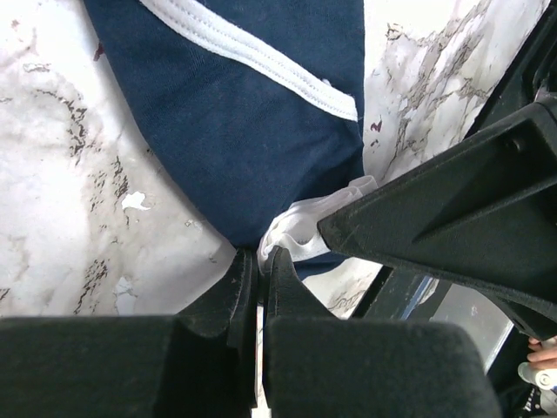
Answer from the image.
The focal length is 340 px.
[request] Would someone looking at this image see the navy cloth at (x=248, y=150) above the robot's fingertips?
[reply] yes
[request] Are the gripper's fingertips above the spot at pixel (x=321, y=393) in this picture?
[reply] yes
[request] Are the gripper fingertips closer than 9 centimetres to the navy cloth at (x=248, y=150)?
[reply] yes
